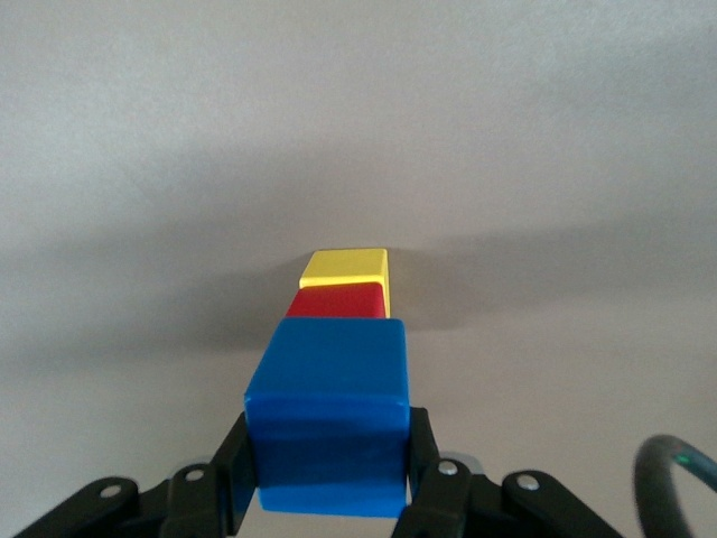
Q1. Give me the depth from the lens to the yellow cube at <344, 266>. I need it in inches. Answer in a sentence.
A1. The yellow cube at <344, 266> appears at a camera distance of 10 in.

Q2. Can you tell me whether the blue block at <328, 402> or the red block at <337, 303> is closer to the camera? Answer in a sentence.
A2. Of the blue block at <328, 402> and the red block at <337, 303>, the one in front from the camera's view is the blue block.

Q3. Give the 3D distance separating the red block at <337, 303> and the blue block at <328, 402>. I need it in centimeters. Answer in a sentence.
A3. Going straight from the red block at <337, 303> to the blue block at <328, 402> covers 10 cm.

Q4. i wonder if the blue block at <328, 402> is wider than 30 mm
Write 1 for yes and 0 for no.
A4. 1

